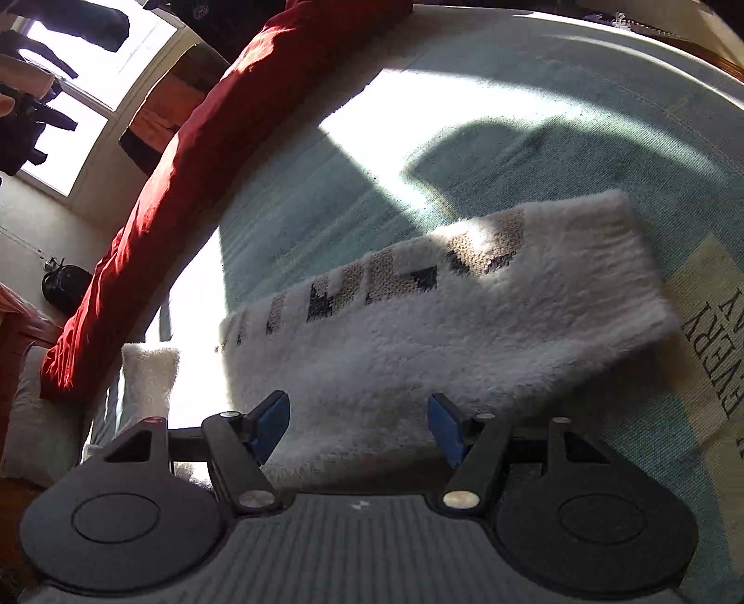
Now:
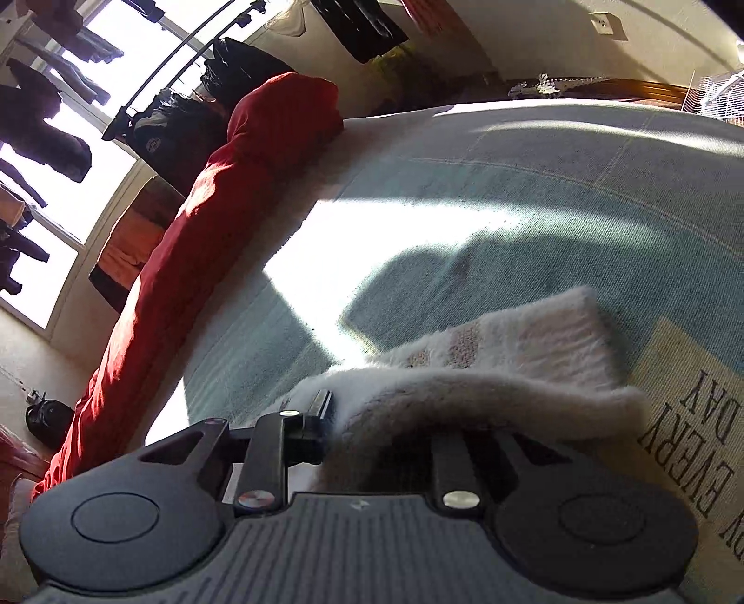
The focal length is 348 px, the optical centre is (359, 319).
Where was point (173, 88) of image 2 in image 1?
out of view
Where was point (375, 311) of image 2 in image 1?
[444, 167]
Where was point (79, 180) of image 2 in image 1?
[115, 49]
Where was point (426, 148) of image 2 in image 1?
[504, 40]
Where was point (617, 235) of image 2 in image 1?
[681, 156]
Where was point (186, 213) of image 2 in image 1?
[239, 70]
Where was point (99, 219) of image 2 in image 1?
[133, 85]
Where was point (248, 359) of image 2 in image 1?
[298, 204]
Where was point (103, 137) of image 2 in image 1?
[145, 7]
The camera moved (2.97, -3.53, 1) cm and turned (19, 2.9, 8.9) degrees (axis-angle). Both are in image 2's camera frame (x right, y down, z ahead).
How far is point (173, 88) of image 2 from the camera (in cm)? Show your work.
Match in image 1: out of view, so can't triangulate
Depth by eye: about 149.2 cm
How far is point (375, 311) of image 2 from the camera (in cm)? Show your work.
Match in image 1: (444, 167)
Lens distortion: too large to triangulate
Depth by eye: about 27.7 cm
